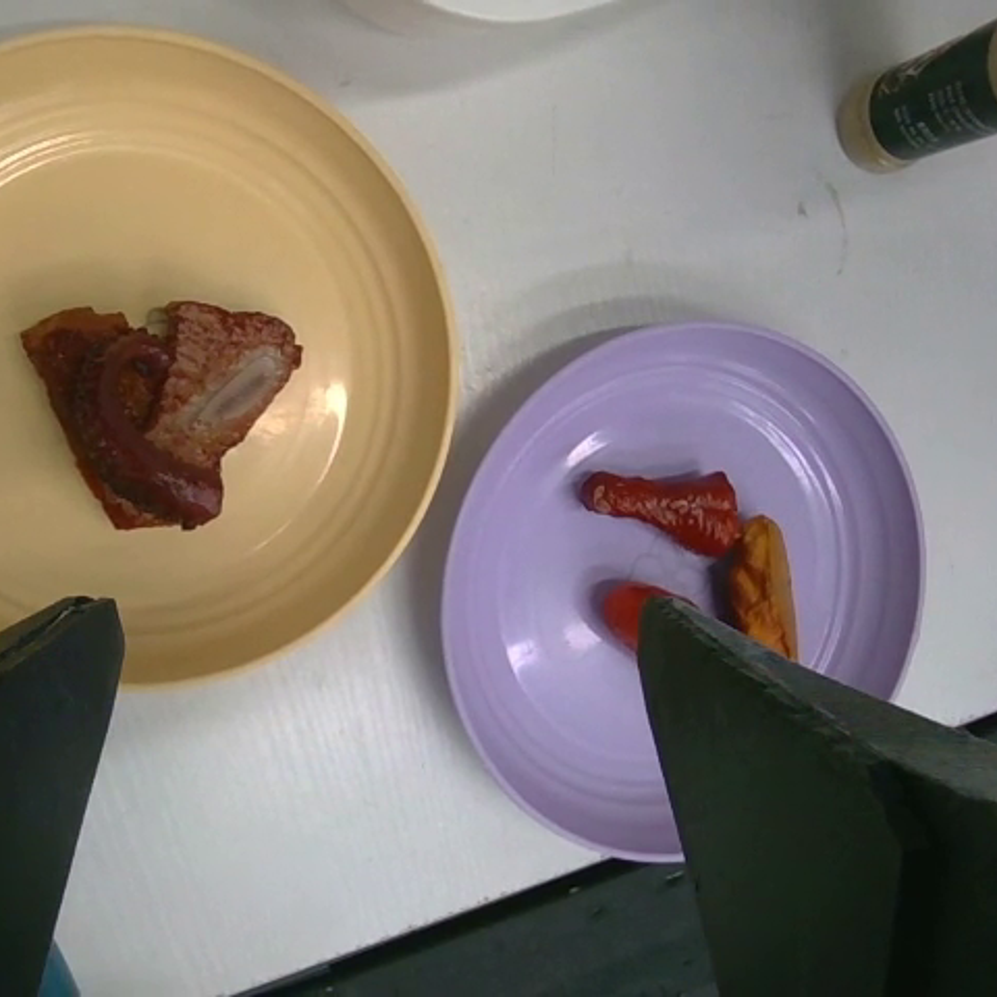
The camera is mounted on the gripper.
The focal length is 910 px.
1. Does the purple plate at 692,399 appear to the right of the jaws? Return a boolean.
True
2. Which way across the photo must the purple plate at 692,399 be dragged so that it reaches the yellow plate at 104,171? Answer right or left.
left
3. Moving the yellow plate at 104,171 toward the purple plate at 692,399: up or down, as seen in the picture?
down
